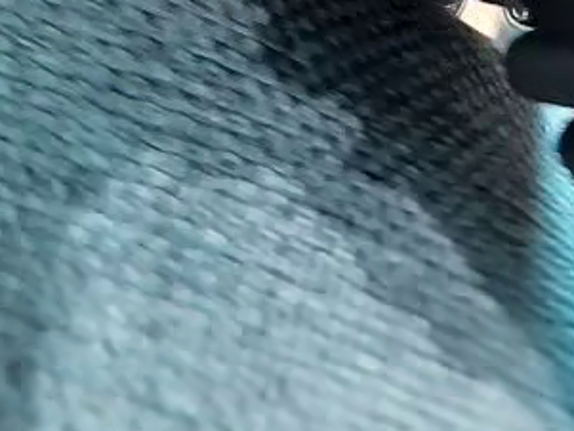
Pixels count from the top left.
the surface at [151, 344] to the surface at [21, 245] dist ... 2.5 centimeters
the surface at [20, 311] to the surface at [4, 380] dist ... 1.0 centimeters
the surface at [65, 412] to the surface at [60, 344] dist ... 1.0 centimeters
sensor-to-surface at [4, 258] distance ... 10.1 centimeters
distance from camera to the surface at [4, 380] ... 9.0 centimeters
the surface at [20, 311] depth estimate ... 9.6 centimeters
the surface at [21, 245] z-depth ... 10.2 centimeters
